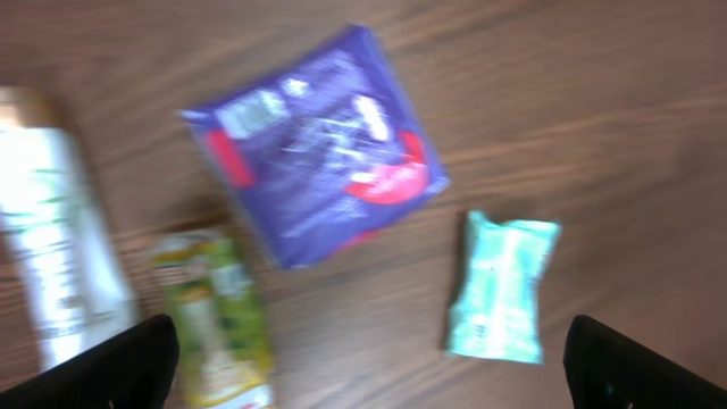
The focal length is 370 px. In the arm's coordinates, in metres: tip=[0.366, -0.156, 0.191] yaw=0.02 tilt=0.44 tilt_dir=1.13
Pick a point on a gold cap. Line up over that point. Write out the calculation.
Gold cap: pixel (26, 113)
Spot straight below the gripper: (317, 244)
Gap right in the picture: about -0.169 m
Gap up in the picture: about 0.078 m
Picture right, in the arm's axes = (cos(yaw), sin(yaw)) = (cos(0.02), sin(0.02)) = (1.000, 0.020)
Picture up, in the arm's axes = (-sin(yaw), cos(yaw)) = (-0.020, 1.000)
Move = gap right * picture right + gap up * picture up = -0.169 * (1.000, 0.020) + 0.078 * (-0.020, 1.000) = (-0.171, 0.075) m
Target = tip + move = (0.366, -0.156) + (-0.171, 0.075) = (0.195, -0.081) m
Distance to move = sqrt((-0.171)^2 + 0.075^2) = 0.187 m
Lined up before moving (within 0.02 m)? 0.187 >= 0.02, so no
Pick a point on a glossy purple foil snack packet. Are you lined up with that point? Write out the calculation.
Glossy purple foil snack packet: pixel (314, 142)
Spot straight below the gripper: (317, 244)
Gap right in the picture: about -0.003 m
Gap up in the picture: about 0.064 m
Picture right, in the arm's axes = (cos(yaw), sin(yaw)) = (cos(0.02), sin(0.02)) = (1.000, 0.020)
Picture up, in the arm's axes = (-sin(yaw), cos(yaw)) = (-0.020, 1.000)
Move = gap right * picture right + gap up * picture up = -0.003 * (1.000, 0.020) + 0.064 * (-0.020, 1.000) = (-0.004, 0.064) m
Target = tip + move = (0.366, -0.156) + (-0.004, 0.064) = (0.362, -0.092) m
Distance to move = sqrt((-0.004)^2 + 0.064^2) = 0.064 m
Lined up (within 0.02 m)? 0.064 >= 0.02, so no
